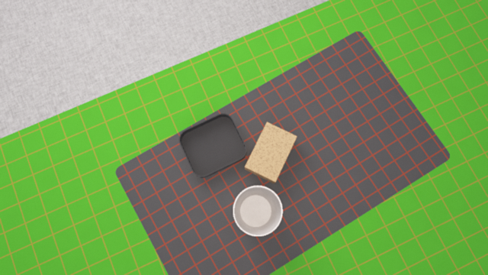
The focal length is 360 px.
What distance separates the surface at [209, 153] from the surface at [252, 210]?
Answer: about 0.143 m
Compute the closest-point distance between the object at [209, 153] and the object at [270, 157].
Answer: about 0.010 m
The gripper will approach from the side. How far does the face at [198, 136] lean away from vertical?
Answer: about 90°
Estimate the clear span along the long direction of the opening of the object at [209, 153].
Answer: about 0.113 m
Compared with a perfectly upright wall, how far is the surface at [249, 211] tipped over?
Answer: about 90°
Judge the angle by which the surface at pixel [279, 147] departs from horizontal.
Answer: about 0°
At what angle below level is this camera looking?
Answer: about 78°
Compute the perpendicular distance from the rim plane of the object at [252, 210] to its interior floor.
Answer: about 0.101 m
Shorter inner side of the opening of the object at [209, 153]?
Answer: about 0.098 m
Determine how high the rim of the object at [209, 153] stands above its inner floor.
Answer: about 0.020 m
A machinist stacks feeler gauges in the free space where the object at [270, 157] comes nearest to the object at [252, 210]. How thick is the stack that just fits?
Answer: about 0.026 m
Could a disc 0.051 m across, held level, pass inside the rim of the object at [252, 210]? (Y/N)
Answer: Y
